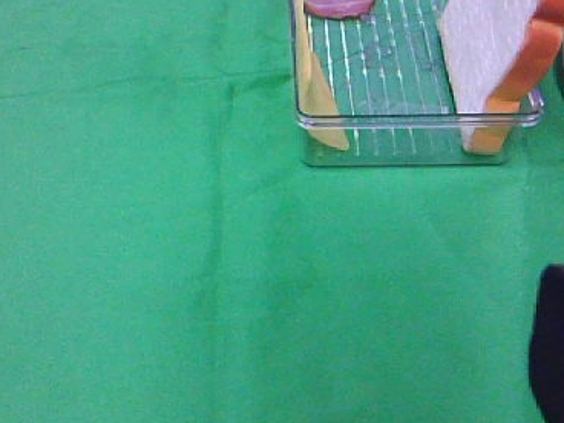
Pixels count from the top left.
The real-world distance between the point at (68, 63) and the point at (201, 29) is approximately 4 inches.
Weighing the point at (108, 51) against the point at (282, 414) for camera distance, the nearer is the point at (282, 414).
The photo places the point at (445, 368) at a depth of 15 inches.
